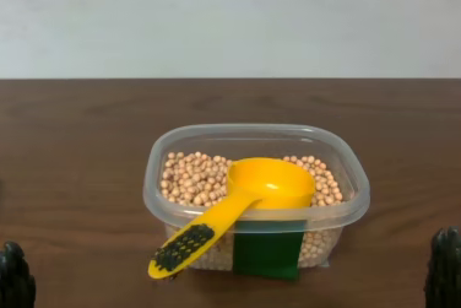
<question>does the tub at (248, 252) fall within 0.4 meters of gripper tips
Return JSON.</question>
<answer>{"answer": true}</answer>
